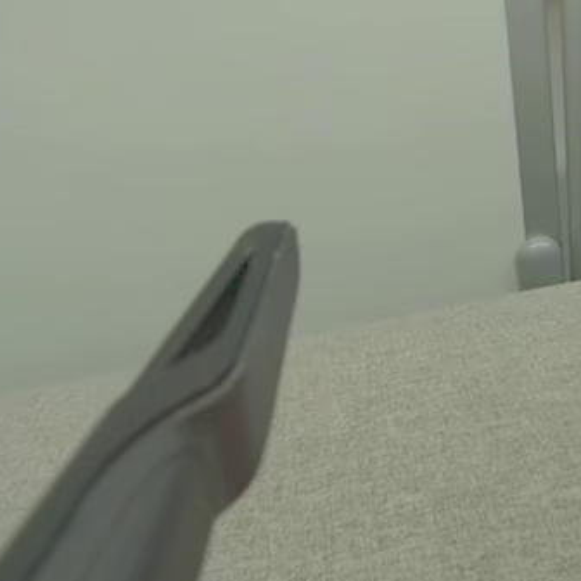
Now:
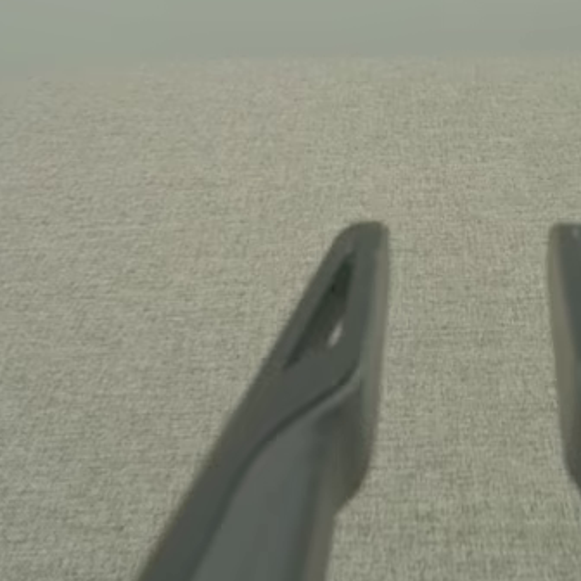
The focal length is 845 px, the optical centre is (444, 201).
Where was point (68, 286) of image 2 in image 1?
out of view
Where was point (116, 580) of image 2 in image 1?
out of view
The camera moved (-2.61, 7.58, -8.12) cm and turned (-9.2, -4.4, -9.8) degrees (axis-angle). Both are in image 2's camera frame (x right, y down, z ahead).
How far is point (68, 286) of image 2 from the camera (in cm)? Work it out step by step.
In image 1: out of view, so can't triangulate
Depth by eye ≈ 28.7 cm
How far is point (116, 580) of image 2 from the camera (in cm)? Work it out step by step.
In image 1: out of view, so can't triangulate
Depth by eye ≈ 20.0 cm
